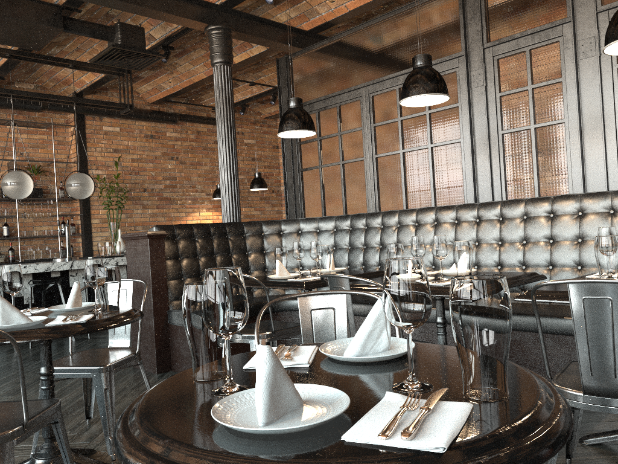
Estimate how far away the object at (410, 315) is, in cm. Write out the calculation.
Endpoints: (404, 257), (416, 392)
True size ~ 25.6 cm
Size in the image = sqrt((416 - 404)**2 + (392 - 257)**2) = 136 px
Focal length ~ 540 px
Depth = focal length * true size / size in the image = 540 * 25.6 / 136 = 101.6 cm
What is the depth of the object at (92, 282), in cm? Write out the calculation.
Endpoints: (95, 258), (95, 311)
True size ~ 24.9 cm
Size in the image = 311 - 258 = 53 px
Depth = focal length * true size / size in the image = 540 * 24.9 / 53 = 253.7 cm
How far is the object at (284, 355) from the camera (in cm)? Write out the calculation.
Endpoints: (243, 369), (318, 346)
True size ~ 19.0 cm
Size in the image = sqrt((318 - 243)**2 + (369 - 346)**2) = 78 px
Depth = focal length * true size / size in the image = 540 * 19.0 / 78 = 131.5 cm
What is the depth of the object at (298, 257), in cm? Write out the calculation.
Endpoints: (298, 241), (298, 271)
True size ~ 21.7 cm
Size in the image = 271 - 241 = 30 px
Depth = focal length * true size / size in the image = 540 * 21.7 / 30 = 390.6 cm
